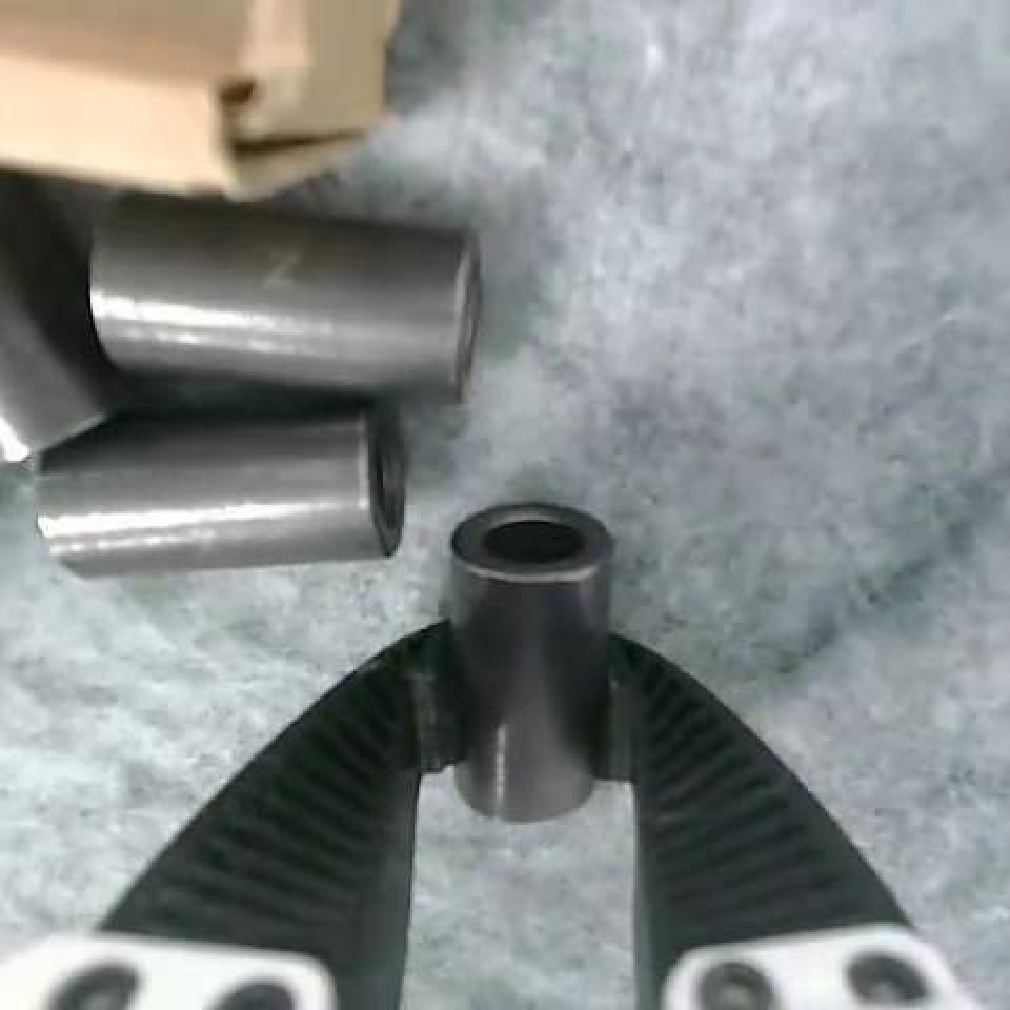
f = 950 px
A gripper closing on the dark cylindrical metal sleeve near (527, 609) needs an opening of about 17 millimetres.
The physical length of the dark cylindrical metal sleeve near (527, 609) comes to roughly 38 millimetres.
